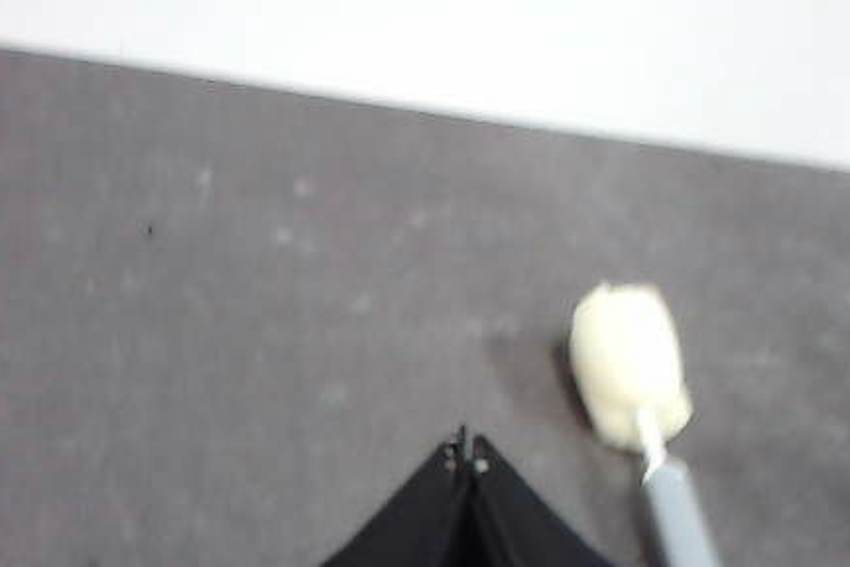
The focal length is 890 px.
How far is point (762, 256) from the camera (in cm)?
70.8
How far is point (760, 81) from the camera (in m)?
0.876
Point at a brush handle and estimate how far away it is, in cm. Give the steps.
Location: (671, 495)
Endpoints: (666, 558), (712, 542)
Apparent span = √((712 - 666)² + (558 - 542)²) = 49 px
Physical span ≈ 2.1 cm
Distance from the camera = focal length · physical span / apparent span = 890 · 2.1 / 49 = 38.1 cm
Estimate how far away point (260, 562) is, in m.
0.334
